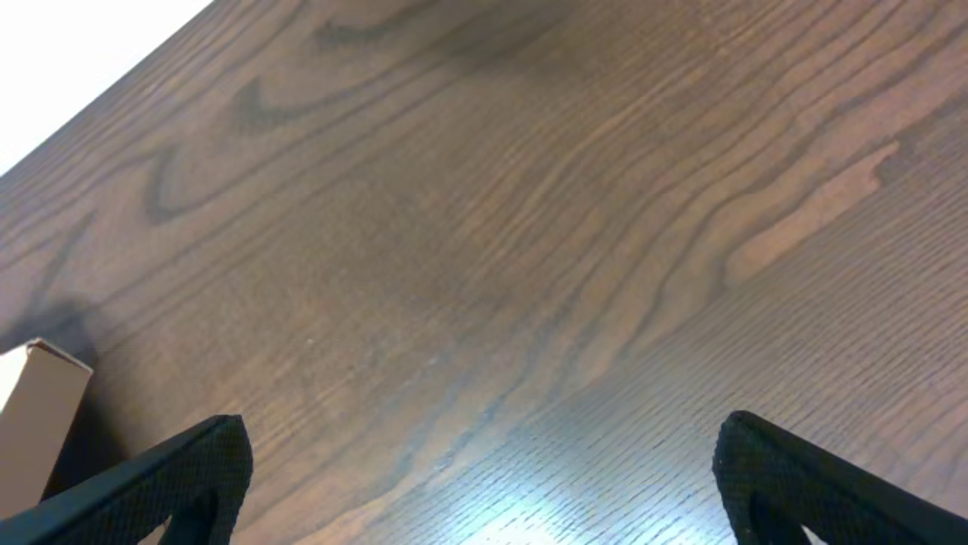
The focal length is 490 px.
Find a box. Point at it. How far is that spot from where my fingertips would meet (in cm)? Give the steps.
Where the fingertips would meet: at (478, 451), depth: about 9.5 cm
Box: at (46, 377), depth: about 30.5 cm
Forward = object depth - fingertip depth = 30.5 - 9.5 = 21.0 cm
Right of the fingertips: about -27.2 cm
Down from the fingertips: about 3.2 cm
Straight-line distance = sqrt(forward^2 + right^2 + down^2) = sqrt(21.0^2 + (-27.2)^2 + 3.2^2) = 34.5 cm
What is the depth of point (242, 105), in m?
0.329
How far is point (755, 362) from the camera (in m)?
0.284
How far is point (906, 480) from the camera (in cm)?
27.3
